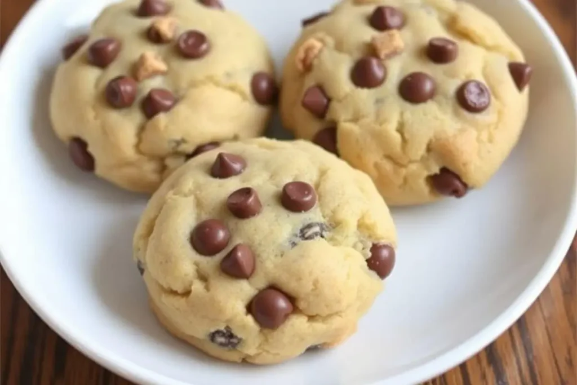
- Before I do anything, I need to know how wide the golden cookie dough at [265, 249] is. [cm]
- Best guess: 5.9 cm.
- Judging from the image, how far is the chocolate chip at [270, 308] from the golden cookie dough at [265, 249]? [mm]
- Around 14 mm, point to point.
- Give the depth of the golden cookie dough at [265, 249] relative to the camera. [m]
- I'd say 0.241 m.
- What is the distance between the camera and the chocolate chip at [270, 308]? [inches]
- It's roughly 9.3 in from the lens.
